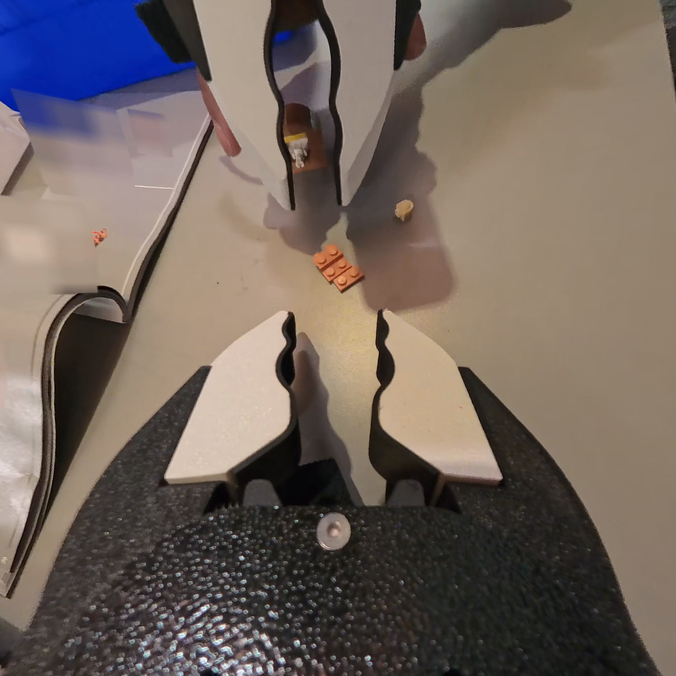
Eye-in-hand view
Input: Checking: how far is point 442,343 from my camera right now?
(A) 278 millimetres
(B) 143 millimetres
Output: B
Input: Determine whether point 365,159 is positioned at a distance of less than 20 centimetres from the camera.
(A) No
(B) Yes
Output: B
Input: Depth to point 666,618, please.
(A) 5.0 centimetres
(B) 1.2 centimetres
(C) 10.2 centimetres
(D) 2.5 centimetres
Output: C
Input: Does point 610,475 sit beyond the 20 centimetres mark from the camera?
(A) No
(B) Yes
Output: A
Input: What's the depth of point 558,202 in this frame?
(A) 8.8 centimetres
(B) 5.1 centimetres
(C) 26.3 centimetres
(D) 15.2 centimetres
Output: D
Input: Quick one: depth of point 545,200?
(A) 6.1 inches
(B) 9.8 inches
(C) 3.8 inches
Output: A
